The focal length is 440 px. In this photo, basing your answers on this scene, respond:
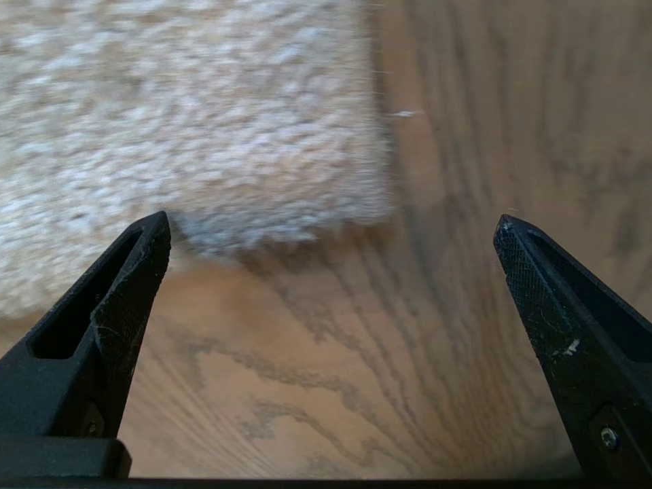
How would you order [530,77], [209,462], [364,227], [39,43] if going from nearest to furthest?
[39,43] → [530,77] → [364,227] → [209,462]

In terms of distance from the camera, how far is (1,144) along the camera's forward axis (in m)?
0.107

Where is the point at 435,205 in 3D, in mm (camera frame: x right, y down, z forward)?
(38, -13, 154)

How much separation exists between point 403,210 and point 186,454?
0.717 ft

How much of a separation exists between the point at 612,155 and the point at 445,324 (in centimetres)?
9.5

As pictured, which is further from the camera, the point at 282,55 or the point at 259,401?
the point at 259,401

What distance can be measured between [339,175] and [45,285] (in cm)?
10.2

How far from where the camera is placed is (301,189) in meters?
0.127

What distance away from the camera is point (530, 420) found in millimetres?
301

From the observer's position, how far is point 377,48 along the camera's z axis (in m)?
0.114

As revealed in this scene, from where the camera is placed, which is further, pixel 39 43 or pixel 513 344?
pixel 513 344

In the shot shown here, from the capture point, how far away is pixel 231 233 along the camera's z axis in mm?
134

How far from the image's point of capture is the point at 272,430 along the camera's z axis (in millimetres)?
265

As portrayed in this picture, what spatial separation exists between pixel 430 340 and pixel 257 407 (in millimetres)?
101

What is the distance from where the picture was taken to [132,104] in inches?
4.17

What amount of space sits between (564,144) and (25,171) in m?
0.158

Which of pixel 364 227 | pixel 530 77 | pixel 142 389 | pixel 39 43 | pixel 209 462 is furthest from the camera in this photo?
pixel 209 462

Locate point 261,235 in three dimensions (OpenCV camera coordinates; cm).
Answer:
(-1.9, -0.3, 13.7)

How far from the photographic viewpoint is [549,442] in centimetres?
33.4

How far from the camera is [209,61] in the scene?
0.334 ft

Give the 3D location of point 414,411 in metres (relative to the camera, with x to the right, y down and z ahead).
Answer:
(0.054, 0.102, 0.271)

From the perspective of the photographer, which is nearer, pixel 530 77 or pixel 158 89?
pixel 158 89

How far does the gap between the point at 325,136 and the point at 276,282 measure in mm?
71
